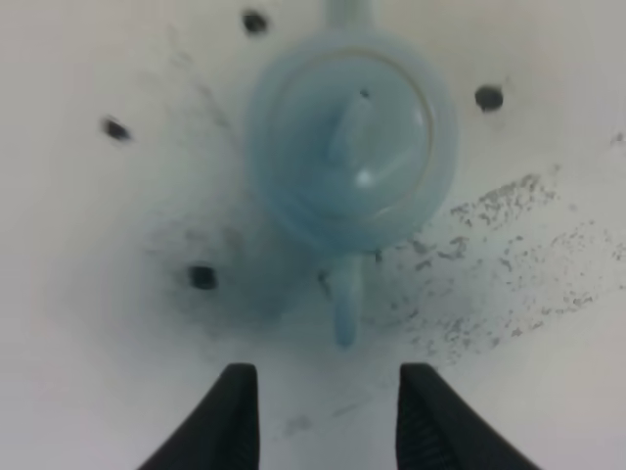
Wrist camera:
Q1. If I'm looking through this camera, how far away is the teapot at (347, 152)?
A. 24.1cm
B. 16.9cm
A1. A

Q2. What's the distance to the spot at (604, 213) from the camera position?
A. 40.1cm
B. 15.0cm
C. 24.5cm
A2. C

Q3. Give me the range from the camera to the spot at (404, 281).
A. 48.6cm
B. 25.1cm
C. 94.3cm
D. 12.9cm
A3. B

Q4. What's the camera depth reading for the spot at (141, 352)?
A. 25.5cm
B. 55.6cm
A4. A

